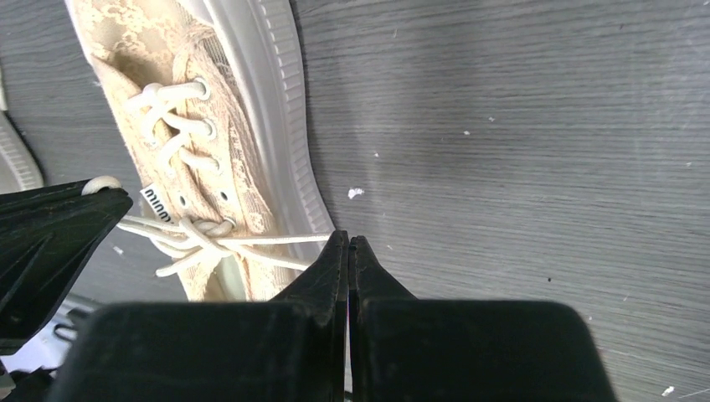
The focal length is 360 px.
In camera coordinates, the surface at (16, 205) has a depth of 0.158 metres.
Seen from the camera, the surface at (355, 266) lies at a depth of 0.106 metres.
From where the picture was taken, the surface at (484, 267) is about 0.188 metres away.
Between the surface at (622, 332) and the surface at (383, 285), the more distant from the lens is the surface at (622, 332).
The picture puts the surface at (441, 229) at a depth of 0.187 metres.
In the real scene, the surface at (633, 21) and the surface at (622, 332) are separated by 0.139 metres, point to point.
